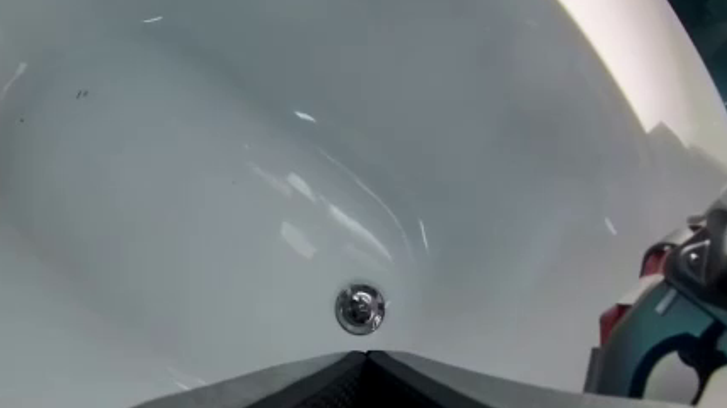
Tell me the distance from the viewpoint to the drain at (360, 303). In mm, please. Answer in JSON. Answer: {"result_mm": 329}
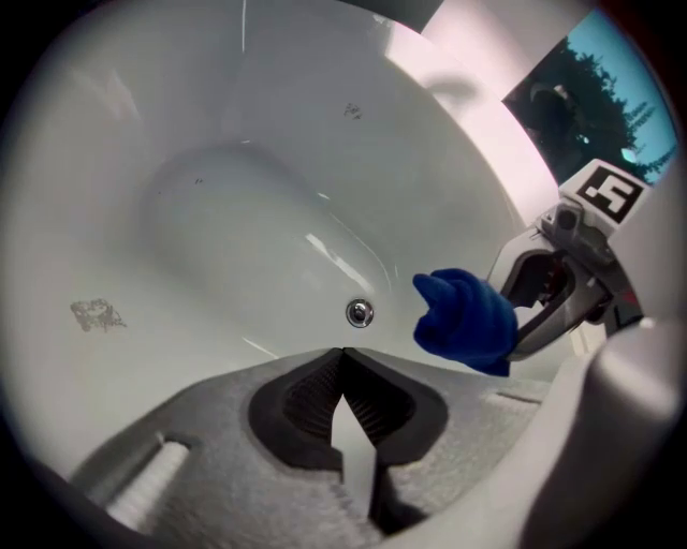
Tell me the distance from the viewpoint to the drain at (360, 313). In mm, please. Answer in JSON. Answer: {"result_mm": 365}
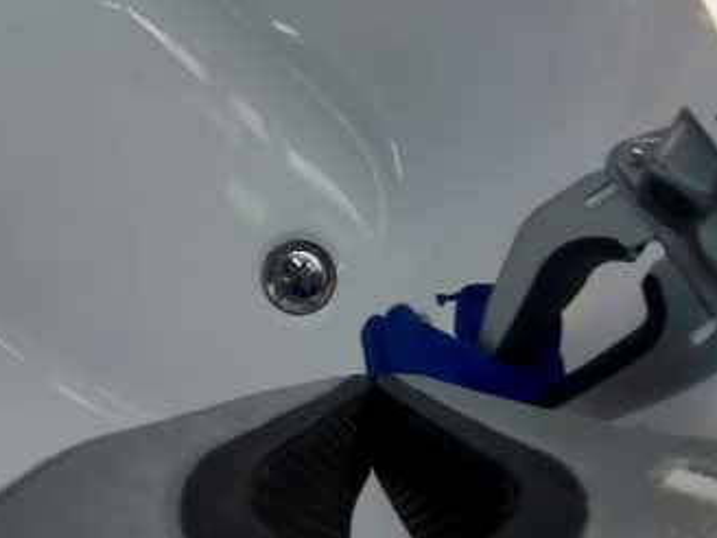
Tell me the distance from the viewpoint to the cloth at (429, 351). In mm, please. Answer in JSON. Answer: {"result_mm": 145}
